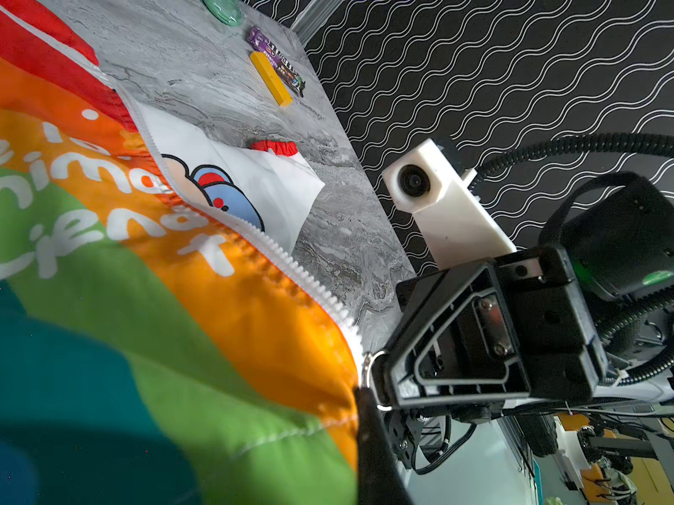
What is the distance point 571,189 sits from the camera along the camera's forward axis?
20.07 inches

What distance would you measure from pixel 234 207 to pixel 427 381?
0.240 meters

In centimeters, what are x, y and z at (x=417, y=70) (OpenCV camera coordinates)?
(18.5, -38.8, 61.2)

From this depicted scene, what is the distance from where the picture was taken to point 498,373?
5.39 inches

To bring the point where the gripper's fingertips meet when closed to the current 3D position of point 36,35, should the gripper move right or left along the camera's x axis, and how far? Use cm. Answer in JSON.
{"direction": "left", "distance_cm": 21.2}

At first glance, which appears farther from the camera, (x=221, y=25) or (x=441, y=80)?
(x=441, y=80)

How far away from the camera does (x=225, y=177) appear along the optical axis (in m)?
0.290

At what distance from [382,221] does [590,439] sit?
1.102 meters

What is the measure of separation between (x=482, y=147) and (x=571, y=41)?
0.698ft

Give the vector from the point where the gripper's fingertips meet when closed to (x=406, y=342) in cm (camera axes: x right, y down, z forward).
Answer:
(2.4, -1.0, 2.7)

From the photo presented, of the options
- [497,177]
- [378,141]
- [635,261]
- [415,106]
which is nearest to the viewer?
[635,261]

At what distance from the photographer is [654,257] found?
0.147 metres

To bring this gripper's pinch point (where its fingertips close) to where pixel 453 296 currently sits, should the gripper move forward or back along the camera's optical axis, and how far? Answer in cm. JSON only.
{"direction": "forward", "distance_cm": 3.9}

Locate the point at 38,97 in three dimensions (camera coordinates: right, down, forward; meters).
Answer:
(-0.184, -0.090, 0.184)

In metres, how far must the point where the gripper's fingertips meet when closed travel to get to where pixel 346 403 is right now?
0.005

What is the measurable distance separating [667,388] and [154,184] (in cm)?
54.5

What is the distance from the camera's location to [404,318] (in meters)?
0.143

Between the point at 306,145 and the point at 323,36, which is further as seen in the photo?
the point at 323,36

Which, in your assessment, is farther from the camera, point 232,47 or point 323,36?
point 323,36

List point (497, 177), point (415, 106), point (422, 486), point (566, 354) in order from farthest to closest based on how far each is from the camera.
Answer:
point (415, 106), point (497, 177), point (422, 486), point (566, 354)

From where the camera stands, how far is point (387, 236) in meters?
0.649

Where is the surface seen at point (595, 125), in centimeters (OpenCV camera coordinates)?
(47.1, -21.5, 46.5)

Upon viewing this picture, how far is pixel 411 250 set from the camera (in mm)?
728

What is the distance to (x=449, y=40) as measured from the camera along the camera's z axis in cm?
56.1

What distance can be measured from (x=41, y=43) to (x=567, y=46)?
703 mm

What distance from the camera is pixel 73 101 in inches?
7.87

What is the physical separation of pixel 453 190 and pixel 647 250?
115 mm
